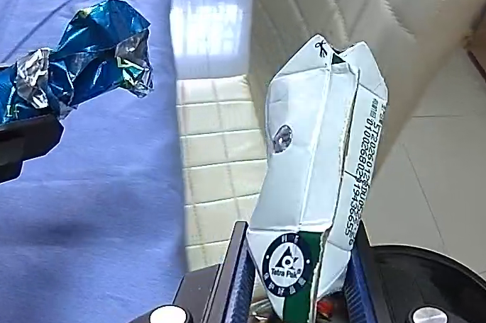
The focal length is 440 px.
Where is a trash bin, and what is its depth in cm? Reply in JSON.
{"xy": [448, 280], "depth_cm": 33.4}
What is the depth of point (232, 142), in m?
0.68
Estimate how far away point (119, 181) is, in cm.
25.1
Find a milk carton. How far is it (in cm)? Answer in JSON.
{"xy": [318, 174], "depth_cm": 9.6}
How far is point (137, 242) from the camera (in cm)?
22.9
